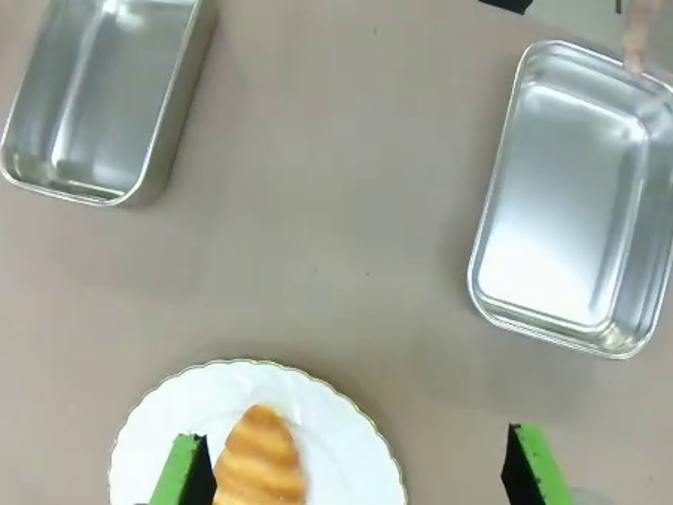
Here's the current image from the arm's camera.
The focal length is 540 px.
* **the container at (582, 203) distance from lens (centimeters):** 35.0
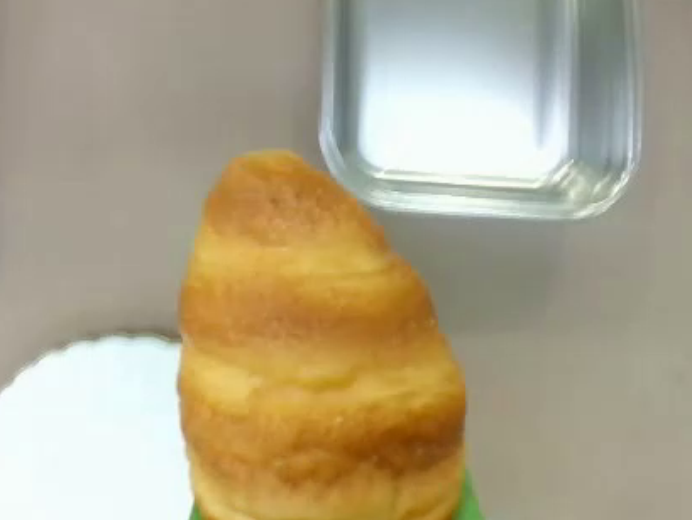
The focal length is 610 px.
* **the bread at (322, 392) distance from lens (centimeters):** 9.7
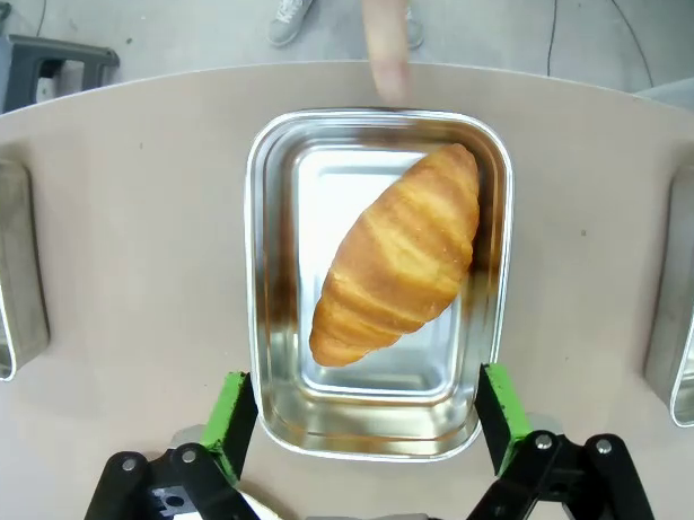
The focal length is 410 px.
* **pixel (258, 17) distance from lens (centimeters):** 107.1
